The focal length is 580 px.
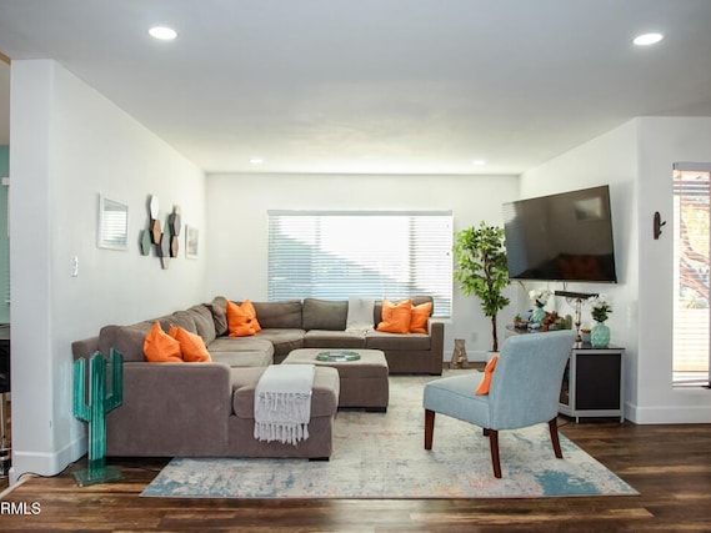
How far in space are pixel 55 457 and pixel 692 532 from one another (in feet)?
11.6

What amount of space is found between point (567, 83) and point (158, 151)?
12.1ft

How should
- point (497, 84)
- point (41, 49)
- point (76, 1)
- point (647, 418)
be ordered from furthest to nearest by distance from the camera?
point (647, 418)
point (497, 84)
point (41, 49)
point (76, 1)

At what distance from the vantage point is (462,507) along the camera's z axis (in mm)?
3089

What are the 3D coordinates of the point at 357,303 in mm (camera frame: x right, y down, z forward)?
(32, 483, 7474)

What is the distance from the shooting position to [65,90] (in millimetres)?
3629

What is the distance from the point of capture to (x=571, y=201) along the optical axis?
17.4ft

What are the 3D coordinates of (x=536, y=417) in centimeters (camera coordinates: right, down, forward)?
(115, 96, 369)

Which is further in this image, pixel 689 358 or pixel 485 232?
pixel 485 232

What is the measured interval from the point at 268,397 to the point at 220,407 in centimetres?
33

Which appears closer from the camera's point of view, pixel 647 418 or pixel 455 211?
pixel 647 418

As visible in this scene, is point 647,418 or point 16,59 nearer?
point 16,59

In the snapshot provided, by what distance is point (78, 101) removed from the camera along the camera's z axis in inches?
150

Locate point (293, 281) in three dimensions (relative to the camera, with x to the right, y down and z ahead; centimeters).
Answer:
(-84, 20, 777)

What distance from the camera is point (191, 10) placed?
2.77 meters

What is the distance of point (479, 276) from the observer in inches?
287

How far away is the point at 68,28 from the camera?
3002 mm

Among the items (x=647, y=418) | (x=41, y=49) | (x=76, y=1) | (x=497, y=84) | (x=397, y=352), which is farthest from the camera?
(x=397, y=352)

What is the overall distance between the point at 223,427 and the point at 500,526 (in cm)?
181

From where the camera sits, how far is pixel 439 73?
145 inches

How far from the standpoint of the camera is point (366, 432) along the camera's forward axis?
4.47m

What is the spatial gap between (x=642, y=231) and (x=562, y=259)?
2.78 ft

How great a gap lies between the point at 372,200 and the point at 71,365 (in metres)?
4.82
